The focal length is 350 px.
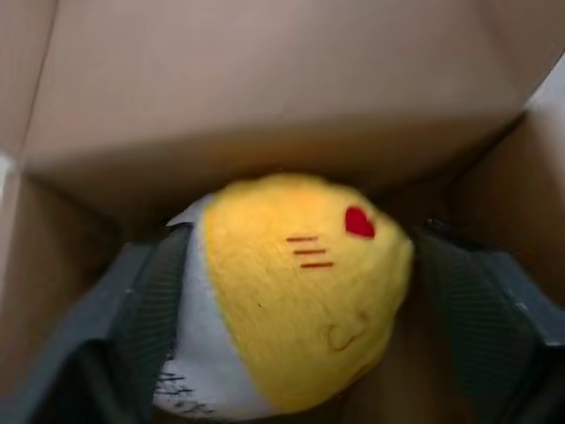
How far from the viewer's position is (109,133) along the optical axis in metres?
0.08

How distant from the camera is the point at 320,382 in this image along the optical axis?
92 millimetres

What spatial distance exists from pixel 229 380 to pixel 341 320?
0.03 metres

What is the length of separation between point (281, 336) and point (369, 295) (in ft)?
0.08

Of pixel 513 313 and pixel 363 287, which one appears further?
pixel 363 287

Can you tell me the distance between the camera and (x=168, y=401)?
9.5 centimetres

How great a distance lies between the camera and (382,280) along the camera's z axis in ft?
0.30

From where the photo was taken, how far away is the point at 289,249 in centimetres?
8.7

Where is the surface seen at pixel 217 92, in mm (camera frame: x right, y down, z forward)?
(-16, -30, 86)

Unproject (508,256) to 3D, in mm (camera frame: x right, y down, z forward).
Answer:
(48, 9, 74)

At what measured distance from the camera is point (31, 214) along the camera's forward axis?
3.28 inches

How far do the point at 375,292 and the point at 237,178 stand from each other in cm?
5.0

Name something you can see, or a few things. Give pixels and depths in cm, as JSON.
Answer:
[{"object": "small red heart", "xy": [358, 223], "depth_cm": 9.2}]

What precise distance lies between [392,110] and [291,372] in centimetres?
6.9

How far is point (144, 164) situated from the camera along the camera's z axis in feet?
0.30

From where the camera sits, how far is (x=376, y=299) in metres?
0.09

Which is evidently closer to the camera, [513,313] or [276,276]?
[513,313]
